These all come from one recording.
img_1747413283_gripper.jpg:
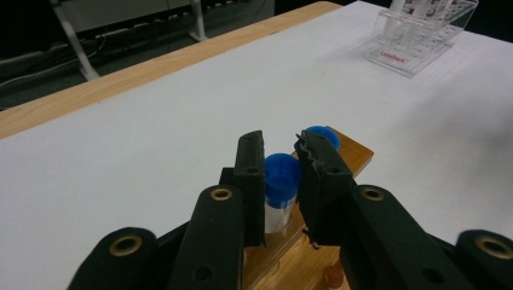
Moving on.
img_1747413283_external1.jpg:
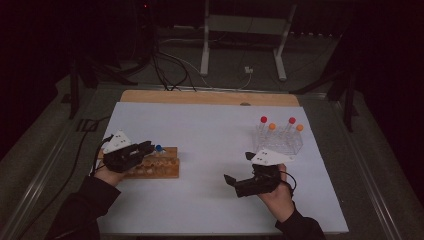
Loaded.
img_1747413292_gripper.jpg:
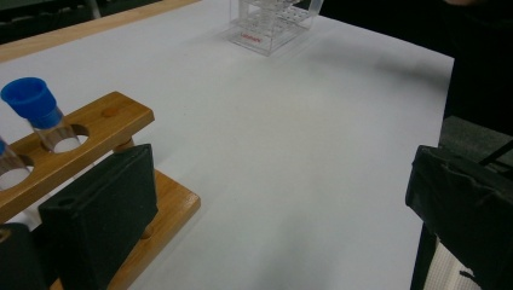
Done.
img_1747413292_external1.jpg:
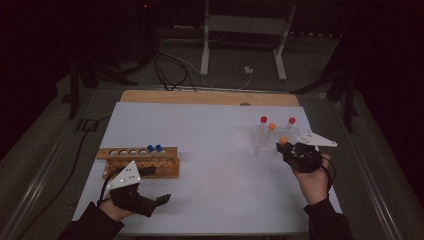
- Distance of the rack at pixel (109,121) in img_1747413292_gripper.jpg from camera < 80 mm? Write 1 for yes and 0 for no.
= 0
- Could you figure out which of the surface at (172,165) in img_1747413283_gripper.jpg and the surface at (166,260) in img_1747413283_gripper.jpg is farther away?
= surface at (172,165) in img_1747413283_gripper.jpg
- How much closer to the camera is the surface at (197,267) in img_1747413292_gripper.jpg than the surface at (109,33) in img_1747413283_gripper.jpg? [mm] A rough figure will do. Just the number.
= 1630
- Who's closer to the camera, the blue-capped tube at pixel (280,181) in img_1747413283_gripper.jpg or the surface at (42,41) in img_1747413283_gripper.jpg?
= blue-capped tube at pixel (280,181) in img_1747413283_gripper.jpg
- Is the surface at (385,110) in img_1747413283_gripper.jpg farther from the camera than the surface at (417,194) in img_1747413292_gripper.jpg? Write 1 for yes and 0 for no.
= 1
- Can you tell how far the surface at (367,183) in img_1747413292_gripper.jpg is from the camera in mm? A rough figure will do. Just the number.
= 251
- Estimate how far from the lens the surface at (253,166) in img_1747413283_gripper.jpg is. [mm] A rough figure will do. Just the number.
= 80
